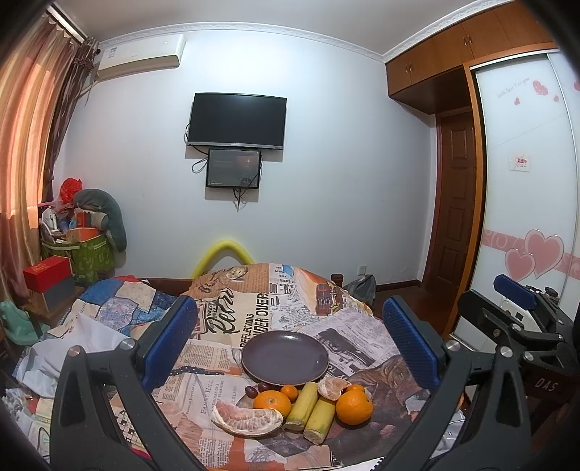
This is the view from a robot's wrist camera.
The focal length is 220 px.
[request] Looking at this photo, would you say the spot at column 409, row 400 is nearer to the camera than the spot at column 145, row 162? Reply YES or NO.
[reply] YES.
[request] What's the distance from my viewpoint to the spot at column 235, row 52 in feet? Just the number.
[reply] 4.6
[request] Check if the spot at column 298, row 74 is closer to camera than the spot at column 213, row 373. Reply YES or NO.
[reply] NO.
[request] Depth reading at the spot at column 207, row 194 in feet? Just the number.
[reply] 5.2
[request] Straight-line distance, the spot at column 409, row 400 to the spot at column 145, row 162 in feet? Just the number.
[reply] 6.5
